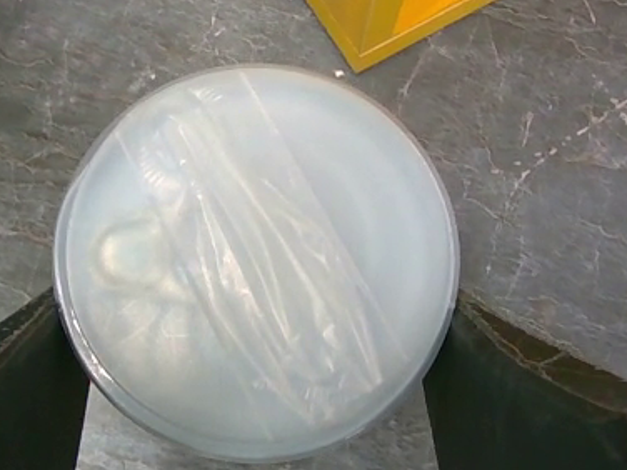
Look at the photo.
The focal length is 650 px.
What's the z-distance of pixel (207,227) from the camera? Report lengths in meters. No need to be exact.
0.12 m
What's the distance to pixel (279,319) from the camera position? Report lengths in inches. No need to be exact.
5 in
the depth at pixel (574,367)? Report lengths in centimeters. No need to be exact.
10 cm
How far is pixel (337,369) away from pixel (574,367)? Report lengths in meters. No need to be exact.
0.04 m
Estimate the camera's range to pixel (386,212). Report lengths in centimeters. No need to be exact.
12 cm
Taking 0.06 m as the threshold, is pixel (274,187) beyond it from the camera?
Yes
